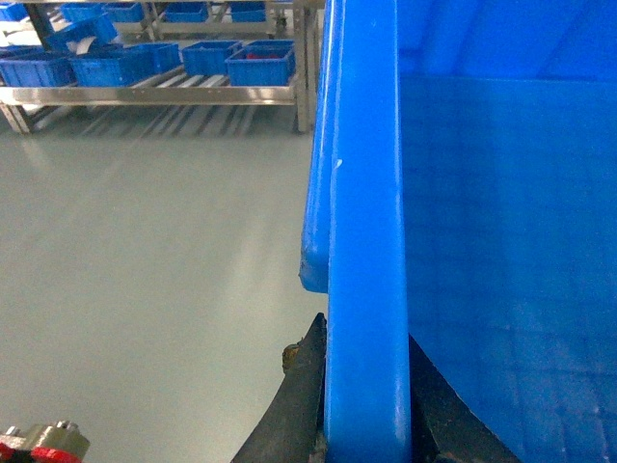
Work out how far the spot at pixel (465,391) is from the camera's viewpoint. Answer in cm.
21.4 cm.
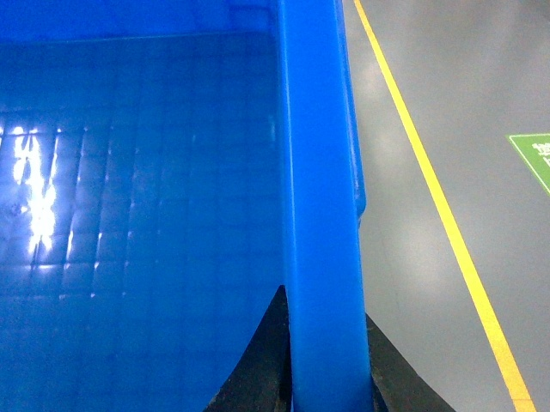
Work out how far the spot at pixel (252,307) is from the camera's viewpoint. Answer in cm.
22.2 cm.
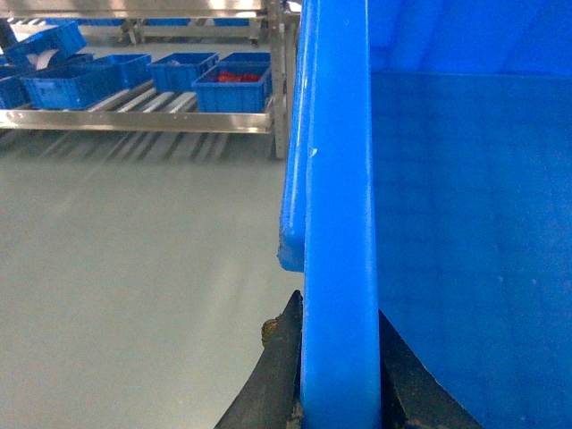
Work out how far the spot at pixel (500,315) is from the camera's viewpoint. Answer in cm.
22.8 cm.
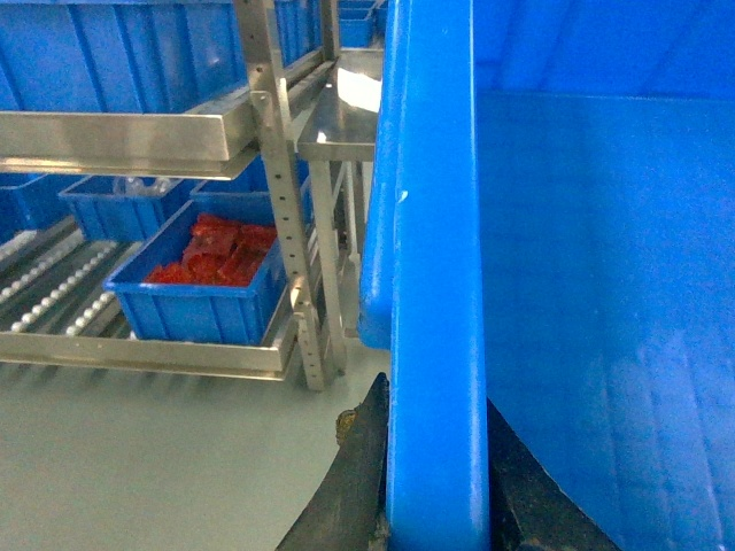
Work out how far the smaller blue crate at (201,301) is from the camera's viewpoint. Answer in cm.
103.1 cm.
